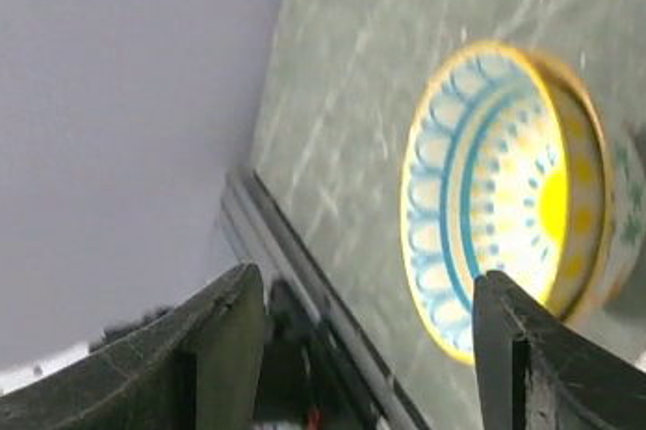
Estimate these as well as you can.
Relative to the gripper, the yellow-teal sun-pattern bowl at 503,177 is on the right.
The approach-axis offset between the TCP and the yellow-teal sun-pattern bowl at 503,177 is 135 millimeters.
